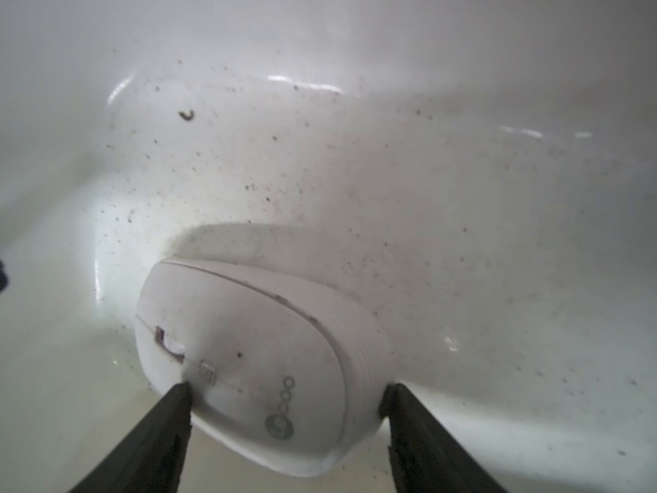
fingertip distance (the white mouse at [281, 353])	23 mm.
